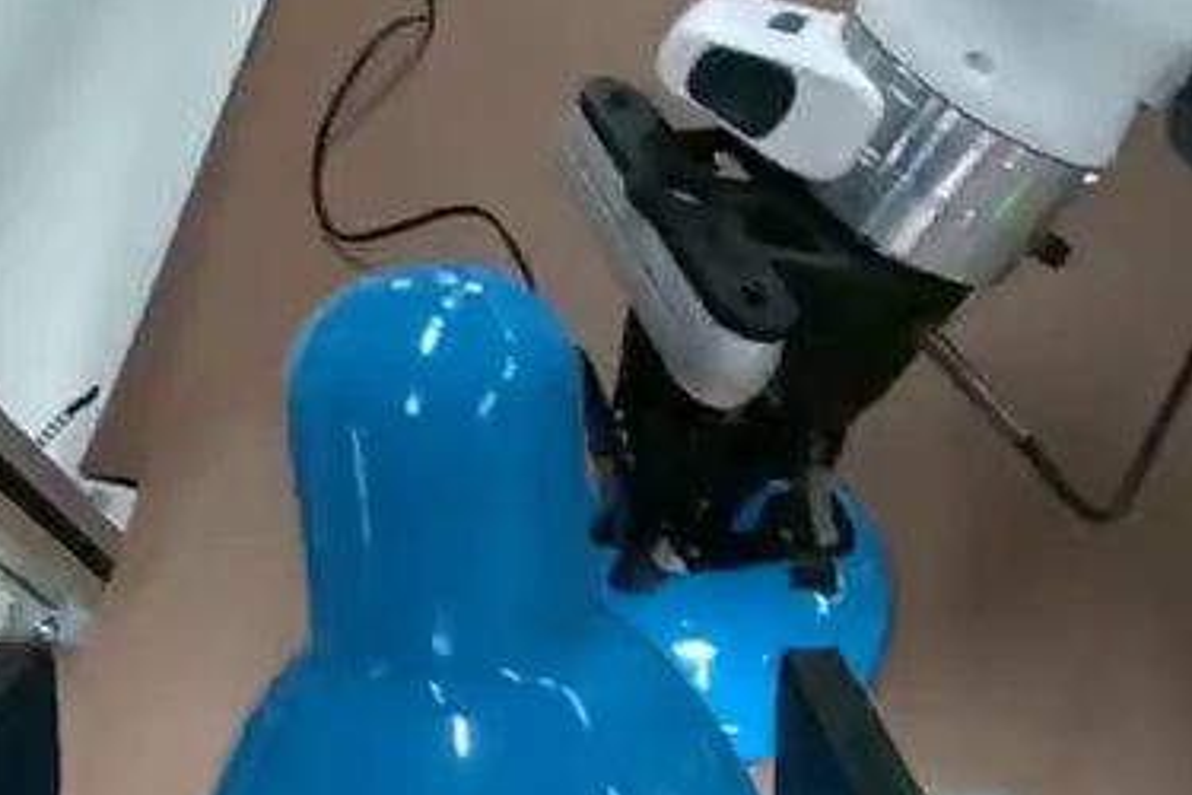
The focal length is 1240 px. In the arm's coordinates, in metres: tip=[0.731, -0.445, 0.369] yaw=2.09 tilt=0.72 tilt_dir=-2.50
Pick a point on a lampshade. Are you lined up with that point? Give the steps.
Lampshade: at (484, 787)
Where the gripper would land, going straight down: (459, 725)
Error right in the image ≈ 0.004 m
Error up in the image ≈ -0.009 m
Image right, in the arm's axes = (cos(yaw), sin(yaw)) = (cos(2.09), sin(2.09)) = (-0.496, 0.868)
Image up, in the arm's axes = (-sin(yaw), cos(yaw)) = (-0.868, -0.496)
Move = error right × image right + error up × image up = 0.004 × (-0.496, 0.868) + (-0.009) × (-0.868, -0.496) = (0.006, 0.008) m
Goal = tip + move = (0.731, -0.445) + (0.006, 0.008) = (0.737, -0.437) m
Length of the move = √(0.006² + 0.008²) = 0.010 m
Lined up (within 0.02 m)? 0.010 < 0.02, so yes
